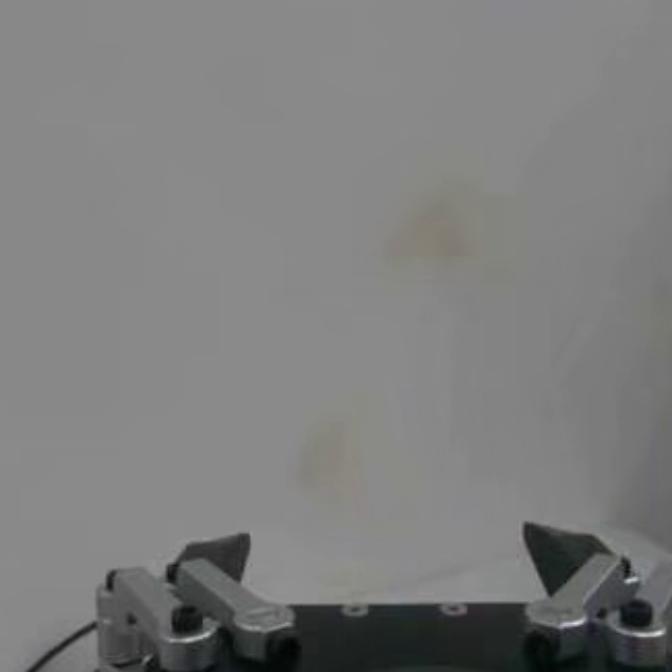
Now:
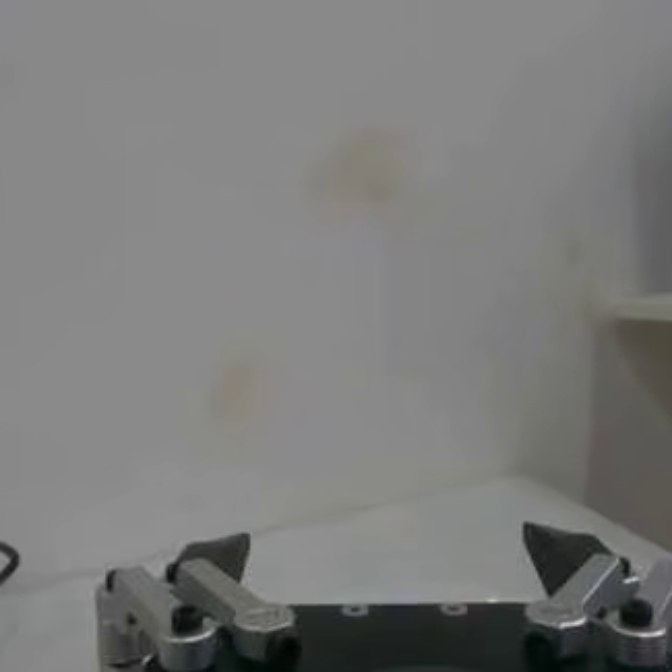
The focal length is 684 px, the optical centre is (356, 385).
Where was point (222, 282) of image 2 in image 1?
[307, 353]
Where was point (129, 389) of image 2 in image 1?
[224, 463]
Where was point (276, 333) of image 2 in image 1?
[363, 400]
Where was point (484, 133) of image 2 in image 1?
[562, 182]
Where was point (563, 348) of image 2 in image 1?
[662, 393]
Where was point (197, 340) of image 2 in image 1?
[286, 411]
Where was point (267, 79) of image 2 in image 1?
[341, 153]
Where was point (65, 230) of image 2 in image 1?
[158, 316]
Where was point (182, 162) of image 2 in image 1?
[264, 241]
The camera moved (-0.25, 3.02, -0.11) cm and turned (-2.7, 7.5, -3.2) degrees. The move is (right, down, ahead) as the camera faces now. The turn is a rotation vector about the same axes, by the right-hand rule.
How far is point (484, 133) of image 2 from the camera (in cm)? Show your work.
In image 1: (562, 182)
Lens distortion: small
Without the rotation = (562, 182) rotated by (2.7, -7.5, 3.2) degrees = (481, 163)
Parallax in y = 163 − 133 = 30 px
Pixels from centre = 163 − 385 = -222 px
Depth = (focal length × move down − pixels from centre × move ahead) ÷ parallax = (684 × 3.02 − (-222) × (-0.11)) ÷ 30 = (2065.68 − 24.42) ÷ 30 = 2041.26 ÷ 30 = 68.0 cm
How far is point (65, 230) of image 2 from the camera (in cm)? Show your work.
In image 1: (158, 316)
Lens distortion: small
Without the rotation = (158, 316) rotated by (2.7, -7.5, 3.2) degrees = (60, 265)
Parallax in y = 265 − 230 = 35 px
Pixels from centre = 265 − 385 = -120 px
Depth = (focal length × move down − pixels from centre × move ahead) ÷ parallax = (684 × 3.02 − (-120) × (-0.11)) ÷ 35 = (2065.68 − 13.2) ÷ 35 = 2052.48 ÷ 35 = 58.6 cm
